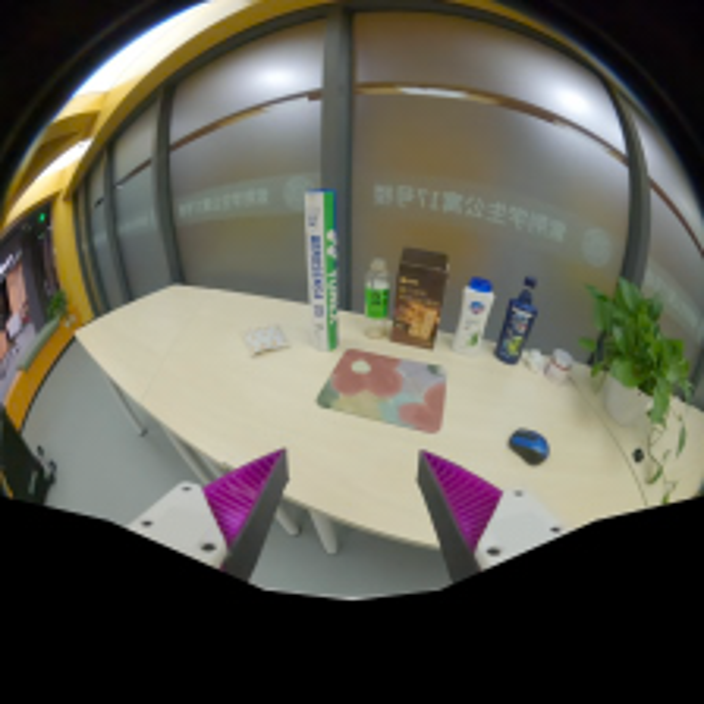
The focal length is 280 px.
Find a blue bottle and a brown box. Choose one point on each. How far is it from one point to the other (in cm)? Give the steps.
Blue bottle: at (523, 312), depth ≈ 56.9 cm
Brown box: at (422, 281), depth ≈ 61.2 cm
Difference in the image plane ≈ 25.9 cm
Depth difference = 61.2 - 56.9 = 4.3 cm
Straight-line distance = √(difference in the image plane² + depth difference²) = √(25.9² + 4.3²) = 26.3 cm
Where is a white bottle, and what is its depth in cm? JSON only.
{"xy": [479, 300], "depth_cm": 59.8}
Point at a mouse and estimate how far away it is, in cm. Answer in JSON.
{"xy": [532, 444], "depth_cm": 41.1}
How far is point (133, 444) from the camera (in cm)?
119.2
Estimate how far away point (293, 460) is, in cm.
43.9
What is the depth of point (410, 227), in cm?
75.4
